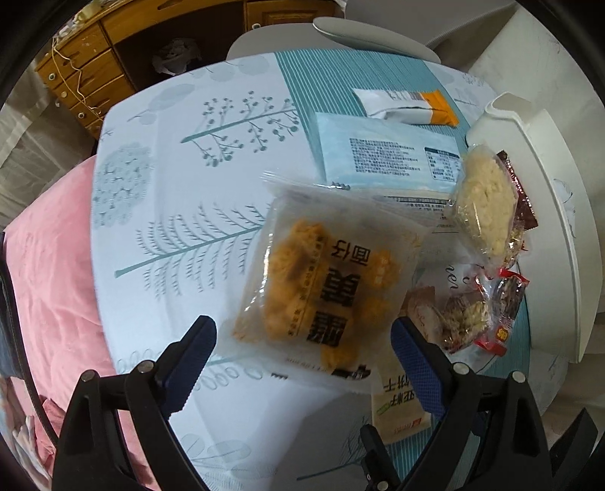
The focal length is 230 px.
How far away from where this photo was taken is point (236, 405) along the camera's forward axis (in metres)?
0.140

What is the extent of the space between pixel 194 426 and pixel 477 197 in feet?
0.897

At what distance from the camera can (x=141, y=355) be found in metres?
0.138

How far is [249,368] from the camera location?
0.478 ft

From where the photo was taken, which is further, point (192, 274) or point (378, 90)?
point (378, 90)

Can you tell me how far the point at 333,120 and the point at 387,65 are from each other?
17.9 centimetres

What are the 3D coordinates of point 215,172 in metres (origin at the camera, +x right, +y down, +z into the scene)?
(-0.067, -0.066, 0.166)

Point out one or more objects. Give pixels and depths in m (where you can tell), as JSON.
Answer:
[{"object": "white tray", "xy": [548, 227]}, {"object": "wooden desk", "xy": [83, 76]}, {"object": "orange-tipped packet", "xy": [408, 104], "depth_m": 0.174}, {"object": "rice-crisp block", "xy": [484, 204], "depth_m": 0.126}, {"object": "pale blue packet", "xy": [378, 151], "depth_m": 0.152}]

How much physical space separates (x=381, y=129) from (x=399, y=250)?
10.6 cm

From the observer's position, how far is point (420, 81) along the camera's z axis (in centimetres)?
21.4

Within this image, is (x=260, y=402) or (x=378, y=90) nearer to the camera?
(x=260, y=402)

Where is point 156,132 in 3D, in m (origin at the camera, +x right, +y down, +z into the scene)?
(-0.139, -0.119, 0.167)

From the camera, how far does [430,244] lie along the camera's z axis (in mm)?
152

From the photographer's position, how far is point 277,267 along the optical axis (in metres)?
0.111

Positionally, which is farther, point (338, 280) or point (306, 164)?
point (306, 164)

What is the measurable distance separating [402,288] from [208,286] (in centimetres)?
12.5

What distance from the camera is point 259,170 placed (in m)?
0.169

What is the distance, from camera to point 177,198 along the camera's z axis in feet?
0.523
